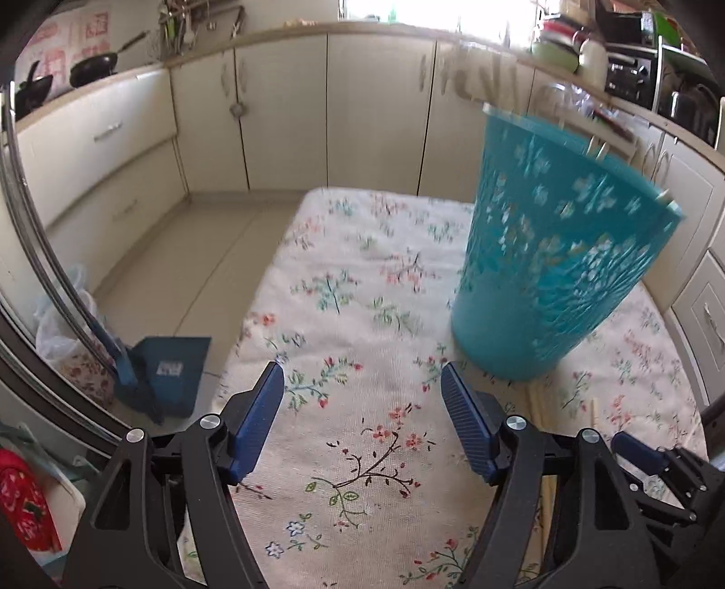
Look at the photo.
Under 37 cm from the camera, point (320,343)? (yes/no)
Yes.
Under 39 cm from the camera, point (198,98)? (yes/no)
No.
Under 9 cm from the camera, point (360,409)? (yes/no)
No.
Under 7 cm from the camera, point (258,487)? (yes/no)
No.
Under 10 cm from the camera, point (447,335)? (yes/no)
No.
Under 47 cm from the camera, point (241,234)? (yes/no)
No.
